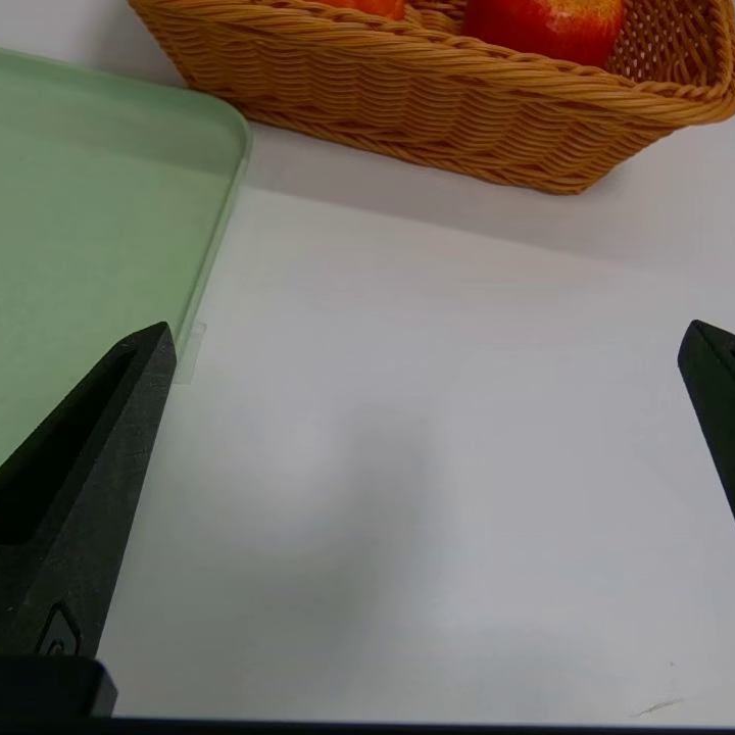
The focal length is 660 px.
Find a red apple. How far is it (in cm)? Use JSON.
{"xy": [550, 34], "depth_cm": 30.9}
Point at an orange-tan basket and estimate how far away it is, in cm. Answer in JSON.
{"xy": [396, 88], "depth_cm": 29.7}
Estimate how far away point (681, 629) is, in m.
0.25
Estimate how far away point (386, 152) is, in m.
0.35
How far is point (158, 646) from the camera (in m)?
0.22
